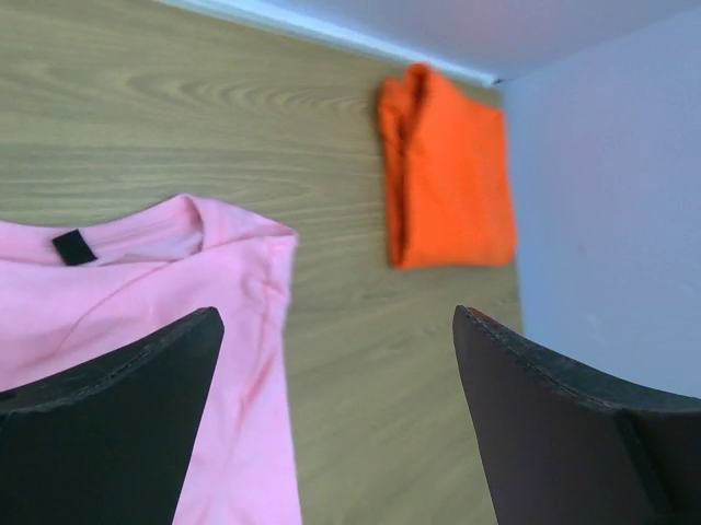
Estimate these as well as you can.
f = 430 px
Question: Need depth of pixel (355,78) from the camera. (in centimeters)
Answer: Roughly 44.9 cm.

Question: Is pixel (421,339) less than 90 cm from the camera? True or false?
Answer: true

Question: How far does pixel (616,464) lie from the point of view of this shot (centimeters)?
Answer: Approximately 6.0 cm.

